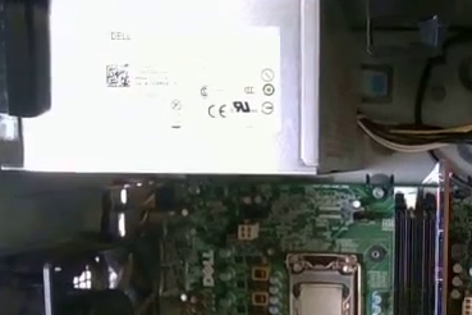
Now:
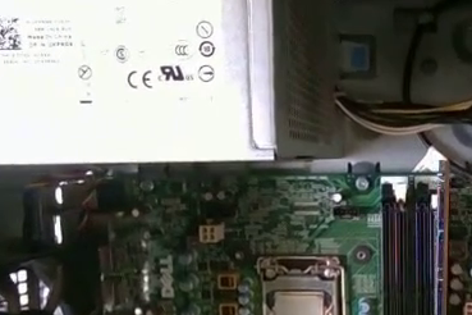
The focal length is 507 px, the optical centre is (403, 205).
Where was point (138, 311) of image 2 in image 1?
[184, 297]
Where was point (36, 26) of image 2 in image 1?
[142, 69]
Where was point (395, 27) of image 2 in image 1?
[410, 59]
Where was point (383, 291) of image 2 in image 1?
[393, 286]
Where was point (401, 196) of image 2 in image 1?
[411, 204]
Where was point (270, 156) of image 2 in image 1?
[313, 172]
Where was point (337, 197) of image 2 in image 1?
[356, 204]
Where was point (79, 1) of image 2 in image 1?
[174, 52]
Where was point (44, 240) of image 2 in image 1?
[114, 233]
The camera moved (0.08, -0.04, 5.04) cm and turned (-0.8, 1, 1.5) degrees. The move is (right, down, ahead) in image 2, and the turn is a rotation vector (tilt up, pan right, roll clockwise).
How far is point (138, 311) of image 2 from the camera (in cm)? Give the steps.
Same point in image 1: (184, 297)
Lens distortion: small
Corrected for the turn = (184, 297) rotated by (0.8, -1, -1.5) degrees = (176, 296)
Shift in x = 176 - 138 = 38 px
Pixels from centre = 176 - 403 = -227 px
Depth = (focal length · move right - pixels from centre · move ahead) / shift = (507 · 0.08 - (-227) · 5.04) / 38 = (40.56 - (-1144.08)) / 38 = 1184.64 / 38 = 31.2 cm
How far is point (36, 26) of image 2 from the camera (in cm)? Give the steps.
Same point in image 1: (142, 69)
Lens distortion: too large to triangulate
Estimated depth ≈ 15.9 cm
